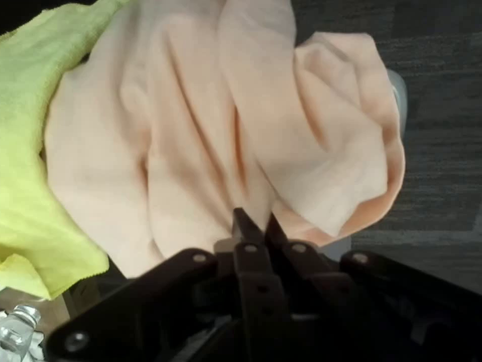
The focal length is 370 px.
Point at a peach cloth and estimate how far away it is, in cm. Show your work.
Position in the image: (211, 119)
Opposite edges: (46, 153), (393, 96)
Apparent size = √((393 - 46)² + (153 - 96)²) = 352 px
Real size ≈ 17.8 cm
Distance = focal length × real size / apparent size = 370 × 17.8 / 352 = 18.7 cm
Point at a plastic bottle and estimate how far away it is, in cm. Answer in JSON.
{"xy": [6, 342], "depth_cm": 82.8}
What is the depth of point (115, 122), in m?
0.185
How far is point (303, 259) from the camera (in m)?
0.122
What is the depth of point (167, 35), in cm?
18.3
